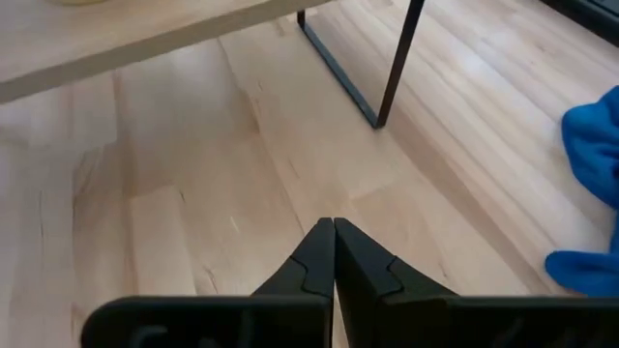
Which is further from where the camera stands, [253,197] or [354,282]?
[253,197]

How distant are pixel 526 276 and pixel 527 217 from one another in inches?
1.96

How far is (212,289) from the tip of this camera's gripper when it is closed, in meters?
0.165

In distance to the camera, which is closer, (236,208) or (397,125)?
(236,208)

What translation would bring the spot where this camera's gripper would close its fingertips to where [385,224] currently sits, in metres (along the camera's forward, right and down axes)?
(0.144, 0.053, 0.020)

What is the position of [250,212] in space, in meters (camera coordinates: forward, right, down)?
(0.269, -0.048, 0.030)

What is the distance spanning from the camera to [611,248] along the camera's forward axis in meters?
0.226

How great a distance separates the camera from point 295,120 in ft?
1.058

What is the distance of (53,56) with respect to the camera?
0.160 meters

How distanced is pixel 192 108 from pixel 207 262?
0.581 feet

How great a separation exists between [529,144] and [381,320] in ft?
0.980

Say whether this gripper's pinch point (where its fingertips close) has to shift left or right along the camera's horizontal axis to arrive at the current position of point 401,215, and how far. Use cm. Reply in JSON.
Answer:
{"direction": "right", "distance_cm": 6.7}

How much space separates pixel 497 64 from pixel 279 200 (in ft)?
0.939

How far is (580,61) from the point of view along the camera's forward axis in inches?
13.35

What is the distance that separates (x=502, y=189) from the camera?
0.859ft

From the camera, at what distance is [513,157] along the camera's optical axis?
27.8 centimetres

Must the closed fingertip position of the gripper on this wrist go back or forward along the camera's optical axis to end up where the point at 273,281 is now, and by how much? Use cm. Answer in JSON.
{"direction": "back", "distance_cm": 4.6}

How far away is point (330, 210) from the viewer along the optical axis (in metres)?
0.264

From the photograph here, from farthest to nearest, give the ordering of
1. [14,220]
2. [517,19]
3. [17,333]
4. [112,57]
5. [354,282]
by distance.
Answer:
[517,19], [14,220], [17,333], [112,57], [354,282]

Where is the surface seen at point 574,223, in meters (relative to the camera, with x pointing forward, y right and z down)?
(0.241, 0.208, 0.036)

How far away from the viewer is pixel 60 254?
26.1 cm

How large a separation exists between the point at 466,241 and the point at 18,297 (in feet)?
1.146

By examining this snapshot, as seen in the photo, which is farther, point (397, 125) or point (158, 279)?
point (397, 125)

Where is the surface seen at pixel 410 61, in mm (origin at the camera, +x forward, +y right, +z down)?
(359, 119, -132)

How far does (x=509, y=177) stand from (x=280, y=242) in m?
0.202

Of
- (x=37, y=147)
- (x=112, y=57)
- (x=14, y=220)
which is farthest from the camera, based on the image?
(x=37, y=147)

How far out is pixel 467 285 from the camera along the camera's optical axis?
223 mm
